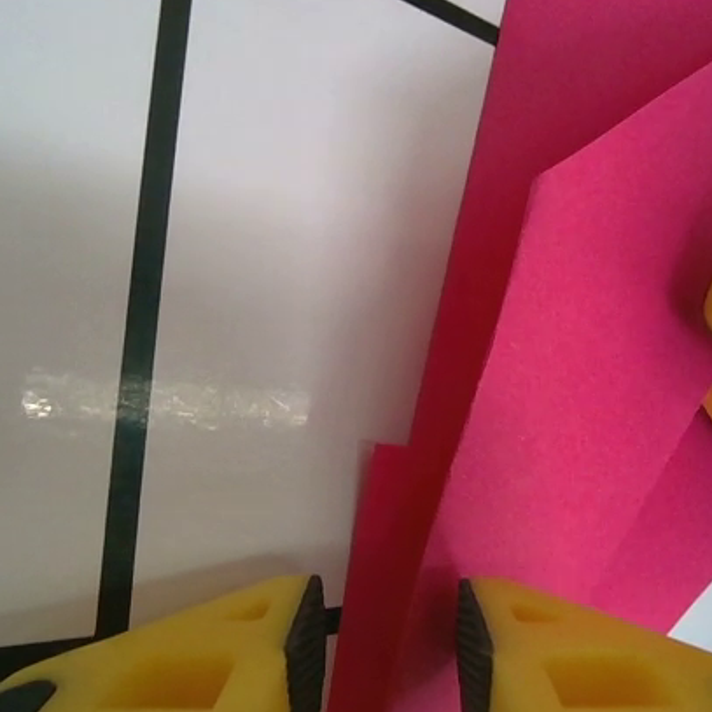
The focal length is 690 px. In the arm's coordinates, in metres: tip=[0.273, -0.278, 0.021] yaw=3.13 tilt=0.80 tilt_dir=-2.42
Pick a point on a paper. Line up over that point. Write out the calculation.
Paper: at (677, 116)
Where the gripper would land: (347, 589)
Error right in the image: about 0.037 m
Error up in the image: about 0.070 m
Image right, in the arm's axes = (cos(yaw), sin(yaw)) = (cos(3.13), sin(3.13)) = (-1.000, 0.012)
Image up, in the arm's axes = (-sin(yaw), cos(yaw)) = (-0.012, -1.000)
Move = error right * image right + error up * image up = 0.037 * (-1.000, 0.012) + 0.070 * (-0.012, -1.000) = (-0.038, -0.070) m
Goal = tip + move = (0.273, -0.278) + (-0.038, -0.070) = (0.235, -0.348) m
Distance to move = sqrt((-0.038)^2 + (-0.070)^2) = 0.080 m
Lined up to begin with (within 0.02 m)? 0.080 >= 0.02, so no
